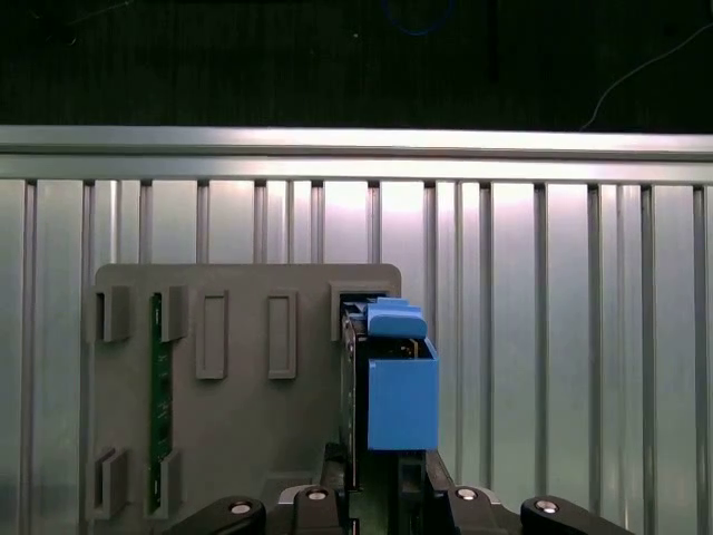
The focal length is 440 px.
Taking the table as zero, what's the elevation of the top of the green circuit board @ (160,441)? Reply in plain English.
Measured up from the table, the highest point of the green circuit board @ (160,441) is at 3 centimeters.
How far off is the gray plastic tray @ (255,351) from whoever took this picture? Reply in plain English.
Measured from the camera, the gray plastic tray @ (255,351) is 29 centimeters away.
